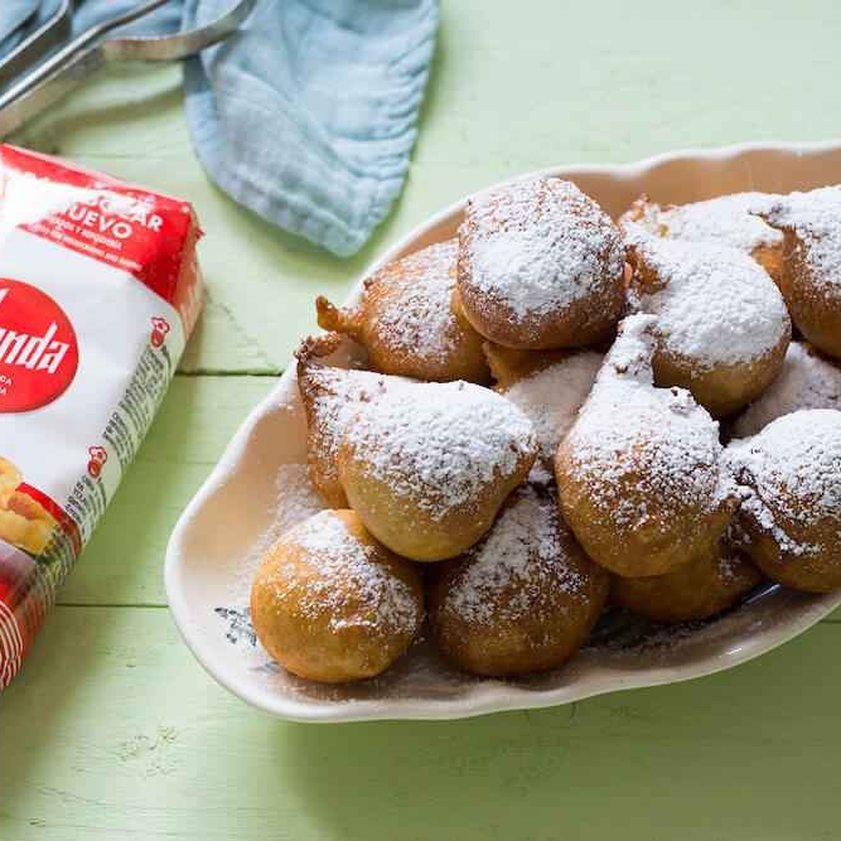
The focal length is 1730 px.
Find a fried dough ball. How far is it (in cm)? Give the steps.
Position in the image: (642, 468)
Opposite edges: (624, 319), (657, 574)
Size in the image = sqrt((657 - 624)**2 + (574 - 319)**2) = 257 px
Real size ~ 7.0 cm
Depth = focal length * real size / size in the image = 1730 * 7.0 / 257 = 47.1 cm
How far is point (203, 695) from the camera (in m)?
0.559
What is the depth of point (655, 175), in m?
0.565
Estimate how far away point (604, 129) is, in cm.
65.5
